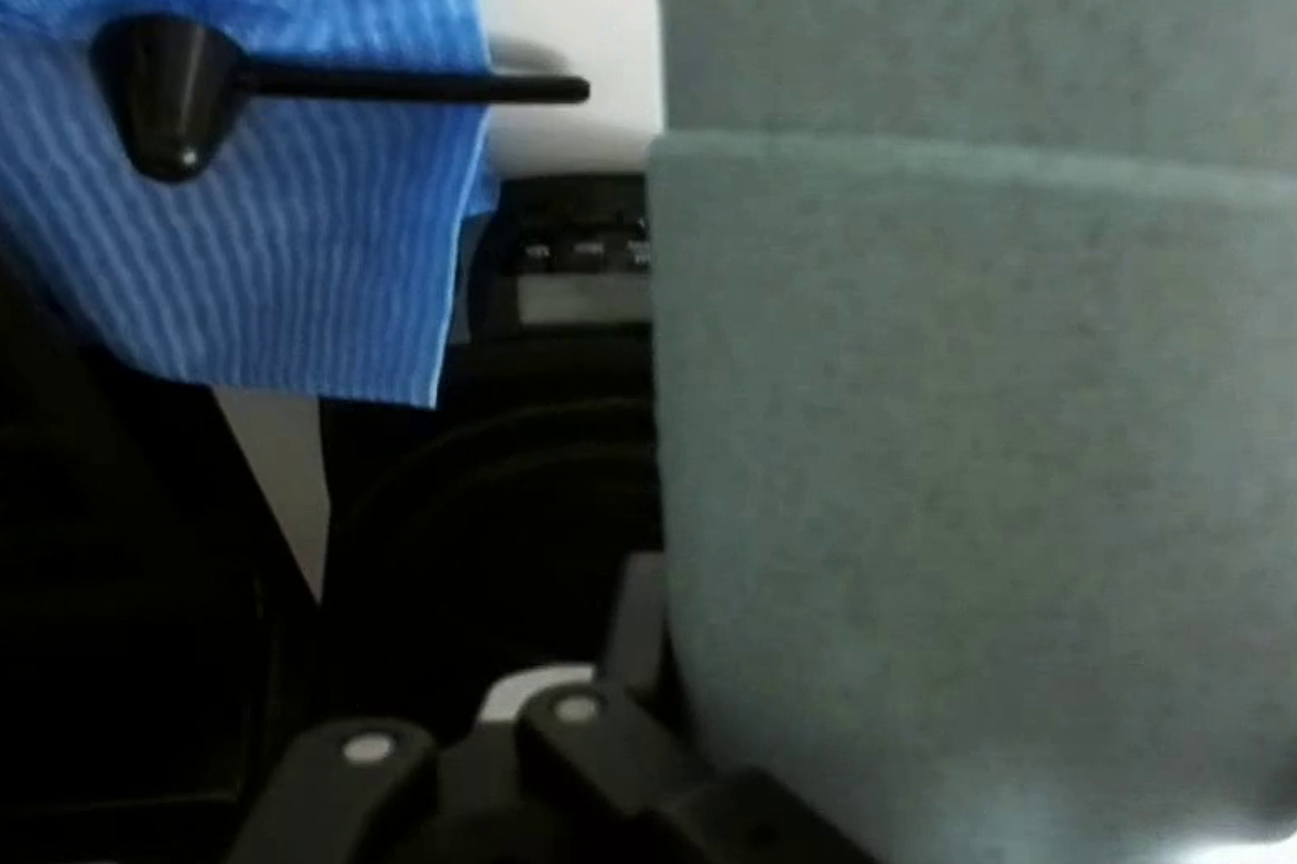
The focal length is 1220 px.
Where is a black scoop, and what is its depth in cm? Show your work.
Position in the image: (172, 100)
Opposite edges: (104, 99), (587, 99)
Size in pixels = 587 − 104 = 483 px
Real size ≈ 11.1 cm
Distance from the camera = focal length × real size ÷ size in pixels = 1220 × 11.1 ÷ 483 = 28.0 cm
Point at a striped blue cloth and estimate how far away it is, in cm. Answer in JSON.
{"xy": [214, 269], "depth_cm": 32.4}
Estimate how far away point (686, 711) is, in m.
0.13
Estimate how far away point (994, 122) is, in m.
0.09
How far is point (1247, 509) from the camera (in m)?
0.10
